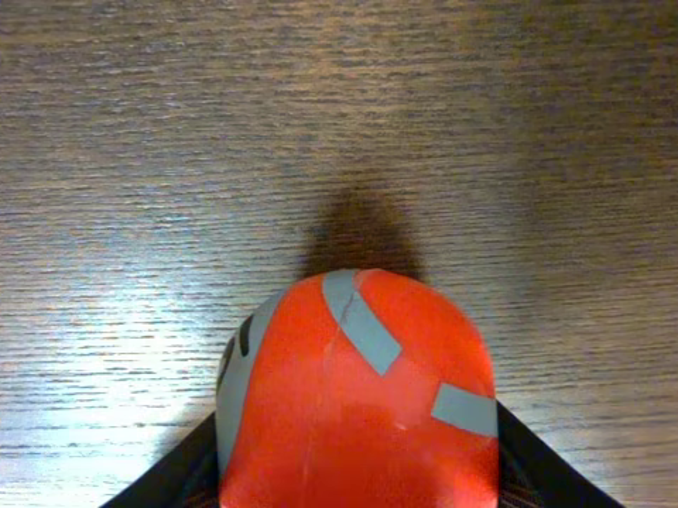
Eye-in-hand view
> Estimate how far from the lens pixel <188, 443> is.
7.2 centimeters
> What distance separates pixel <430, 69> from the camera?
9.1 centimeters
> Is pixel <499, 332> less than 8 centimeters from the camera?
no
> is pixel <79, 425> nearer to camera compared to pixel <81, 107>
no
> Depth estimate for pixel <262, 216>, please.
10.7 centimeters
> Camera distance of pixel <451, 126>?
9.4 centimeters
